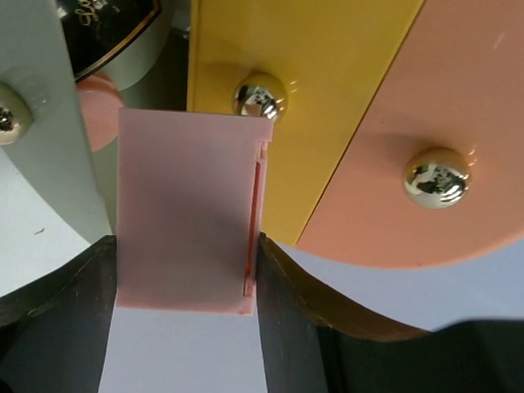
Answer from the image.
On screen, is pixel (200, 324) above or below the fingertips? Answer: In the picture, pixel (200, 324) is below the fingertips.
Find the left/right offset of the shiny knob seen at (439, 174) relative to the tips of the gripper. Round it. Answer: Roughly 9 cm to the right for the shiny knob seen at (439, 174).
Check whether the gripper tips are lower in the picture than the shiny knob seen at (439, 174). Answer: Yes.
